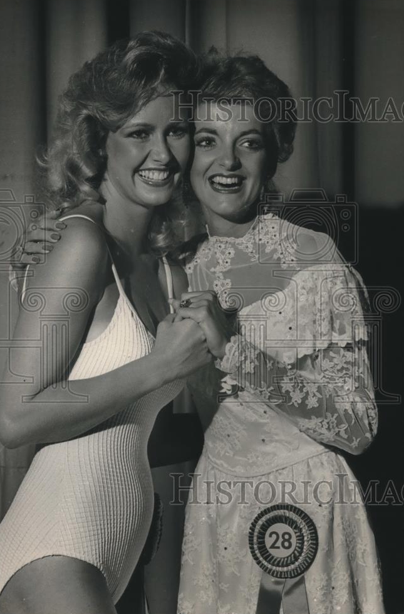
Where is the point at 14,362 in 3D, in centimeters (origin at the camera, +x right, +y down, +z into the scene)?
(-39, 12, 144)

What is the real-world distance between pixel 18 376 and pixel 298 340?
2.02 ft

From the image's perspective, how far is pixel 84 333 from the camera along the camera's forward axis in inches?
55.7

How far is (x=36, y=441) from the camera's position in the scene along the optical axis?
1.42 metres

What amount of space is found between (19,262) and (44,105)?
35cm

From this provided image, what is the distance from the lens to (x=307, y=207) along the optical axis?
161 centimetres

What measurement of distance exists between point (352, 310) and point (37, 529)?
831mm

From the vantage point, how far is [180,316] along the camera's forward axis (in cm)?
149

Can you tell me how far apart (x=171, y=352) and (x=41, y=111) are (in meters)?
0.61

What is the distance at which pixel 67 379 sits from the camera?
4.60 ft

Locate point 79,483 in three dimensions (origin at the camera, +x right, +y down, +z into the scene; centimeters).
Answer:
(-24, 35, 138)

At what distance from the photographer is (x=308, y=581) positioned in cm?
158

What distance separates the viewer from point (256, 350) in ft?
5.07

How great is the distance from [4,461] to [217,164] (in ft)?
2.64

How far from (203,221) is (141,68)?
1.18 ft

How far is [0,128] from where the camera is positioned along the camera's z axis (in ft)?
5.11

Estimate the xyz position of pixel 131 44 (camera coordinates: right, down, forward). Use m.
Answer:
(-0.16, -0.58, 1.52)

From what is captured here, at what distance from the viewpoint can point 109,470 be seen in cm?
140
